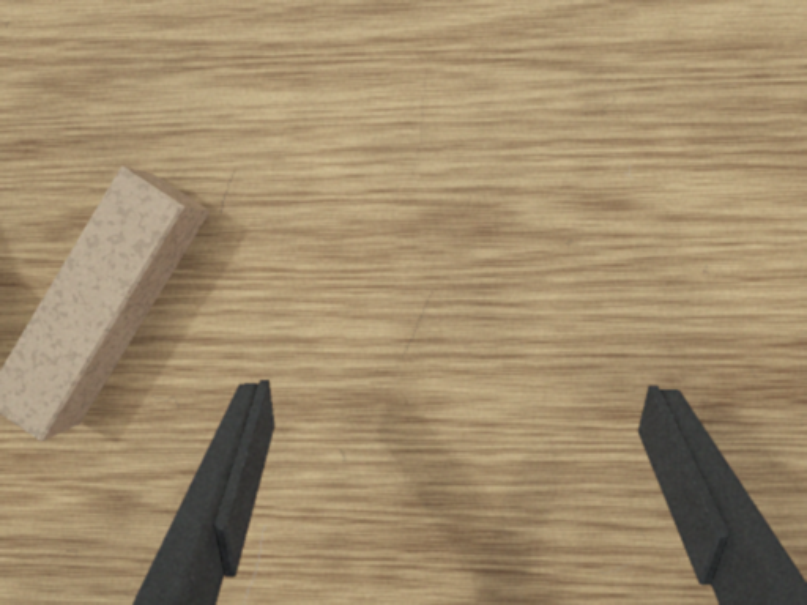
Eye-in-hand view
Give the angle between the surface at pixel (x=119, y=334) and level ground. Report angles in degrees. 90°.
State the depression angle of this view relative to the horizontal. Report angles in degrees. 84°.
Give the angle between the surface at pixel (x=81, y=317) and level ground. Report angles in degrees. 0°.
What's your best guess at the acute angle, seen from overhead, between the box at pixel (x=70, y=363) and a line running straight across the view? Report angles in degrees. 57°.
